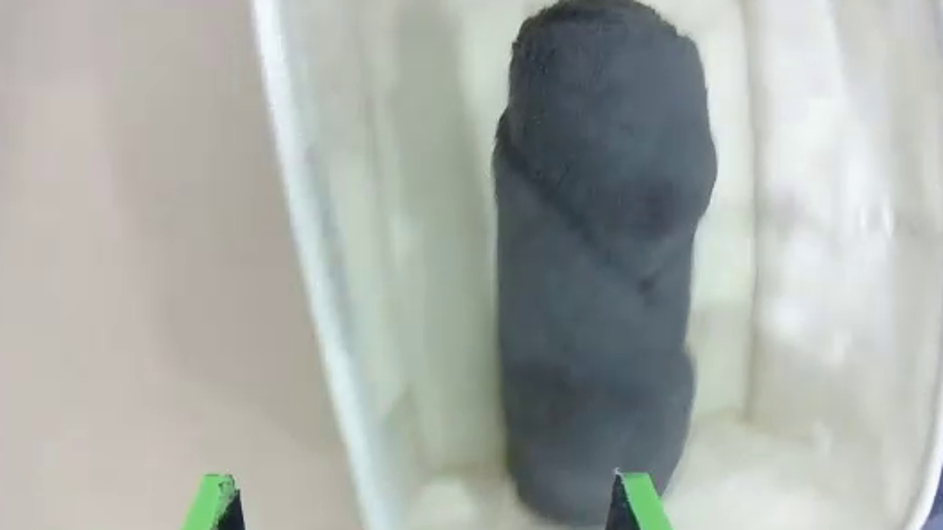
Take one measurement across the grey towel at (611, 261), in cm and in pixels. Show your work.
Physical size ≈ 7.0 cm
Endpoints: (498, 261), (691, 261)
Size in the image = 691 − 498 = 193 px
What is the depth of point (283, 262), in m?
0.276
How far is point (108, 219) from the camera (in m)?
0.261
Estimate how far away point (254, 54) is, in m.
0.245
